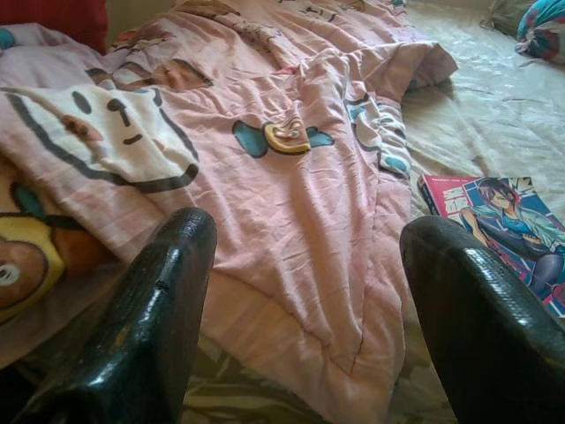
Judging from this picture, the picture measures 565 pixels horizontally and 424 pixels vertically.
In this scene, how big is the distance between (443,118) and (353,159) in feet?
1.016

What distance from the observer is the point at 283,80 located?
55.6 cm

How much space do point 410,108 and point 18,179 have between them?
0.607 m

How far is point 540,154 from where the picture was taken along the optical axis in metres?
0.605

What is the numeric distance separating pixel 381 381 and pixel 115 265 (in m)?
0.242

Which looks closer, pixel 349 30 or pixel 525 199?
pixel 525 199

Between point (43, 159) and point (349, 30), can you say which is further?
point (349, 30)

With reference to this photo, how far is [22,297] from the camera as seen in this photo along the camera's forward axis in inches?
9.45

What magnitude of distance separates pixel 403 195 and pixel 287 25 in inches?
25.26

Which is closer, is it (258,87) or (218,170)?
(218,170)

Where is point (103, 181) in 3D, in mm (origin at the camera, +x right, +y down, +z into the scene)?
(-140, -23, 283)

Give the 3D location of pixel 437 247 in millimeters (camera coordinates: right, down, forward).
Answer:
(36, 9, 82)

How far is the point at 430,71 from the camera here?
2.308 ft

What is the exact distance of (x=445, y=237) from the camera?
8.3 cm

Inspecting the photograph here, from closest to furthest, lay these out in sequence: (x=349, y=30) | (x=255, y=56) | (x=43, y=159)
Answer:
(x=43, y=159) < (x=255, y=56) < (x=349, y=30)

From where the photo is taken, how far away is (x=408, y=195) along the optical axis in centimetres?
42.1

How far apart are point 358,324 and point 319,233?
0.092 metres

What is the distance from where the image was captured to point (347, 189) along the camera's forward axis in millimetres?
404

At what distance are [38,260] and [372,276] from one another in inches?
10.54

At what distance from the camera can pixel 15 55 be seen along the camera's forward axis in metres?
0.406

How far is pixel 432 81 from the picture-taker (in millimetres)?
730

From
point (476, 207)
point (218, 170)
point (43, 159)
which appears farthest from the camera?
point (476, 207)

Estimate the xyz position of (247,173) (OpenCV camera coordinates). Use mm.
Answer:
(-36, -40, 389)
